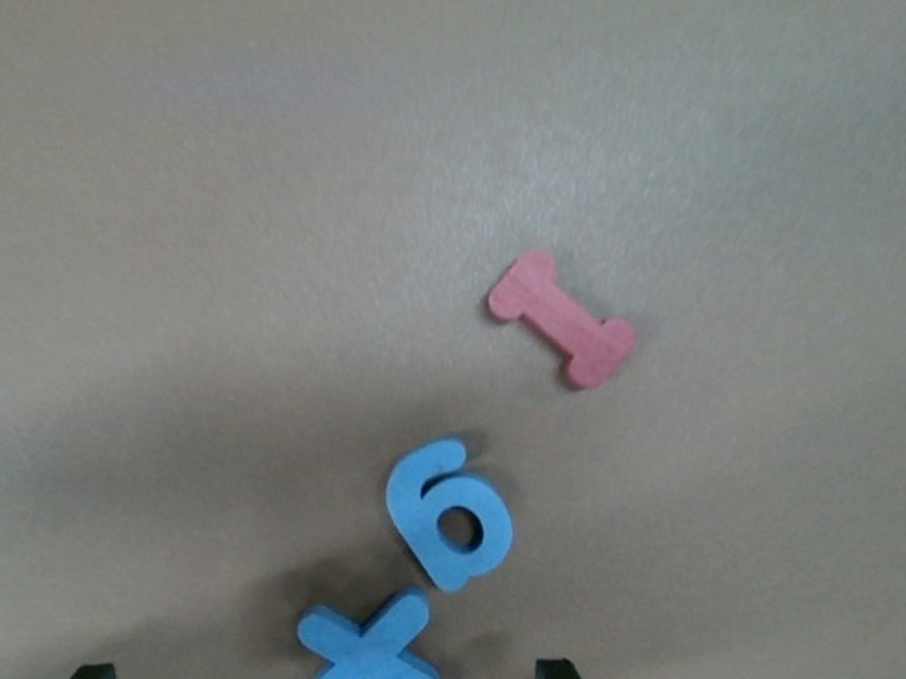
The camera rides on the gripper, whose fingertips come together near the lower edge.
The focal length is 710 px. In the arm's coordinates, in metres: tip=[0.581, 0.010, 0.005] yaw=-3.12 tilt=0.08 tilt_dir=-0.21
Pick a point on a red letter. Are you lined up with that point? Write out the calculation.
Red letter: at (562, 319)
Where the gripper would land: (331, 662)
Error right in the picture ~ 0.053 m
Error up in the picture ~ 0.080 m
Picture right, in the arm's axes = (cos(yaw), sin(yaw)) = (cos(-3.12), sin(-3.12)) = (-1.000, -0.022)
Picture up, in the arm's axes = (-sin(yaw), cos(yaw)) = (0.022, -1.000)
Move = error right * picture right + error up * picture up = 0.053 * (-1.000, -0.022) + 0.080 * (0.022, -1.000) = (-0.051, -0.081) m
Target = tip + move = (0.581, 0.010) + (-0.051, -0.081) = (0.530, -0.071) m
Distance to move = sqrt((-0.051)**2 + (-0.081)**2) = 0.096 m
Lined up (within 0.02 m)? 0.096 >= 0.02, so no
